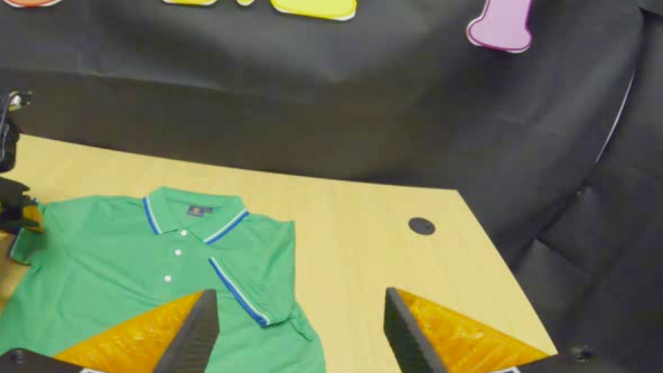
### Which of the black cloth wall at column 297, row 87 and the spot at pixel column 510, row 215 is the camera farther from?
spot at pixel column 510, row 215

### Depth estimate for the spot at pixel column 393, row 42, please. I need it in m.
0.595

### Depth to the spot at pixel column 293, row 103, please. I need it in m.
0.648

### Guess how far the spot at pixel column 111, row 190 is from the lens. I need it in m.
0.558

### Say the depth of the spot at pixel column 463, row 55. I need it in m.
0.616

### What's the as-the-crow-flies distance from the spot at pixel column 393, row 42 to the black cloth wall at column 297, row 87? I need it in m.
0.203

### Which sits further from the lens, the spot at pixel column 147, row 214 or the spot at pixel column 33, row 311?
spot at pixel column 147, row 214

